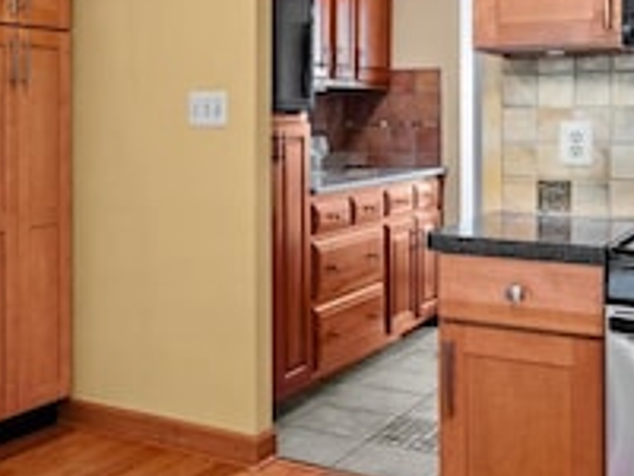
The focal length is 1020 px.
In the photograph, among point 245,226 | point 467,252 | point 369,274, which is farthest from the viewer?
point 369,274

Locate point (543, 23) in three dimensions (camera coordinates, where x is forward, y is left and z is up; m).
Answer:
(2.72, -0.58, 0.56)

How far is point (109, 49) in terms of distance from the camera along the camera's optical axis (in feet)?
12.4

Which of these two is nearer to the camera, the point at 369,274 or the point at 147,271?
the point at 147,271

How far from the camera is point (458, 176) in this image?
5888mm

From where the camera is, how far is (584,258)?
97.1 inches

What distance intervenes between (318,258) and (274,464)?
103 centimetres

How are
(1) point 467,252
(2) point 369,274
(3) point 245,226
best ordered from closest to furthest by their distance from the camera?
(1) point 467,252, (3) point 245,226, (2) point 369,274

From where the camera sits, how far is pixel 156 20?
3.68 meters

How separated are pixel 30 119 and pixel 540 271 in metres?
2.00

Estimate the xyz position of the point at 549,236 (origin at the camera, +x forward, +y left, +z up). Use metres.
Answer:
(2.62, -0.55, 0.01)

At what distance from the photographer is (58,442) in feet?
12.4

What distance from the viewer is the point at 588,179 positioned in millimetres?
3036

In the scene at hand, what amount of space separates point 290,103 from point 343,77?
1203mm

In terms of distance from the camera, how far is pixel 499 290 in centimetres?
258

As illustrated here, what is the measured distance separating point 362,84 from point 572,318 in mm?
3268

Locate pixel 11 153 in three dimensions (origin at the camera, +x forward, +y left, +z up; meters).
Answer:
(3.58, 1.11, 0.30)

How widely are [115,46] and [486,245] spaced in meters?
1.82

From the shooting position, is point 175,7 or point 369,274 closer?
point 175,7

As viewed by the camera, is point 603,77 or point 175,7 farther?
point 175,7

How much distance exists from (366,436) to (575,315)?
1704 mm

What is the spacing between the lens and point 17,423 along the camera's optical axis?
12.4 feet

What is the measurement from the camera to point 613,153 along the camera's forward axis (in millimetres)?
2993
